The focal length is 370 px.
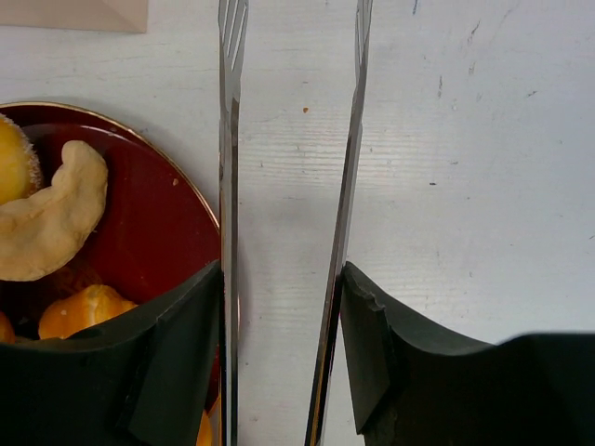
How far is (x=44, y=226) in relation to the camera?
24.2 centimetres

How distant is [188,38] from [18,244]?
0.185m

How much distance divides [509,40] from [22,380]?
0.315 meters

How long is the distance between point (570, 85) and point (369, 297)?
0.257 meters

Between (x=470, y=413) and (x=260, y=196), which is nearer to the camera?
(x=470, y=413)

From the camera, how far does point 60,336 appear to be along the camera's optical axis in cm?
25.7

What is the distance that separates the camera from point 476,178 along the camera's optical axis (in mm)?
265

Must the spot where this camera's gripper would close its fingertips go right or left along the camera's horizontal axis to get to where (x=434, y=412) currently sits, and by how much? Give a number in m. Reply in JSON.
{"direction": "right", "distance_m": 0.027}

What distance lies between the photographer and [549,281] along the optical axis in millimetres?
268

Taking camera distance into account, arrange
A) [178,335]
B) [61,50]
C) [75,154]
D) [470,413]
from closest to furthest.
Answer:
1. [470,413]
2. [178,335]
3. [75,154]
4. [61,50]

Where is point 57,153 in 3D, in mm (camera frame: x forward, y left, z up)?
(283, 189, 59)

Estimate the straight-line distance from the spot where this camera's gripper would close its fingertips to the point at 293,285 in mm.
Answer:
139

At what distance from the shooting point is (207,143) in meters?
0.278

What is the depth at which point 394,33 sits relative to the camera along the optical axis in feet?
0.847

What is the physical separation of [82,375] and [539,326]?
313 mm

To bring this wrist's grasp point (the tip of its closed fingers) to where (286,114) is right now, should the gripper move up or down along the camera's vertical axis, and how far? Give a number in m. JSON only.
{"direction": "up", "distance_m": 0.101}

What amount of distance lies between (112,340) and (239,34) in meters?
0.258

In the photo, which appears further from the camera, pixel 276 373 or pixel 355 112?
pixel 276 373

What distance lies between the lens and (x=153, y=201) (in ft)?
0.927

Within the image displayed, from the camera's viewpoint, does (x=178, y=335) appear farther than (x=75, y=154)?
No

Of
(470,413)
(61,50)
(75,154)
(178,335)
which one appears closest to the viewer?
(470,413)

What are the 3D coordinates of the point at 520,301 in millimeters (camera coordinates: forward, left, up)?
(272, -168, -55)

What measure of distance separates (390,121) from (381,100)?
0.64 inches

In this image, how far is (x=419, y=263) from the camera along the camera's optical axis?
0.902 ft

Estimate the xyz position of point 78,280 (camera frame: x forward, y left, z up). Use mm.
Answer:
(295, 179, -42)

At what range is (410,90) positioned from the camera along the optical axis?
262mm

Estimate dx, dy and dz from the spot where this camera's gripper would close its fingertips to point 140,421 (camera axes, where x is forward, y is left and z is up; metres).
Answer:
(-0.078, 0.025, -0.022)
